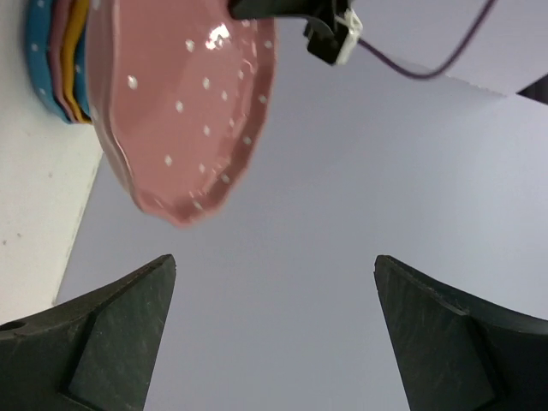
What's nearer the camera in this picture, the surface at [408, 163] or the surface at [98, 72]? surface at [98, 72]
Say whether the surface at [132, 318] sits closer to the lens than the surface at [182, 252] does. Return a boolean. true
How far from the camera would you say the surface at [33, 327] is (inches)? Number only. 2.8
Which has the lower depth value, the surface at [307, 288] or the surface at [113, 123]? surface at [113, 123]
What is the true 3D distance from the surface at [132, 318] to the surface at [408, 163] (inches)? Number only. 29.8
